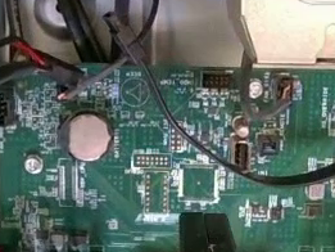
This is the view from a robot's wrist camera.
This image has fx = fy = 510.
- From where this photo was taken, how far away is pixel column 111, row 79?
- The depth of pixel column 111, row 79 is 216 millimeters.
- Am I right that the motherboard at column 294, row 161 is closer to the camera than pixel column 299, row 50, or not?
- no
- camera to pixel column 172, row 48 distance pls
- The z-distance from the camera to pixel column 172, row 48 is 227 millimeters.
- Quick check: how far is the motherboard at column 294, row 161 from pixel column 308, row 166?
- Measured point to point, the motherboard at column 294, row 161 and pixel column 308, row 166 are 7 millimeters apart.
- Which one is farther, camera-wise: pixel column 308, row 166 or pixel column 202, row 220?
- Looking at pixel column 308, row 166 and pixel column 202, row 220, the one further back is pixel column 308, row 166.
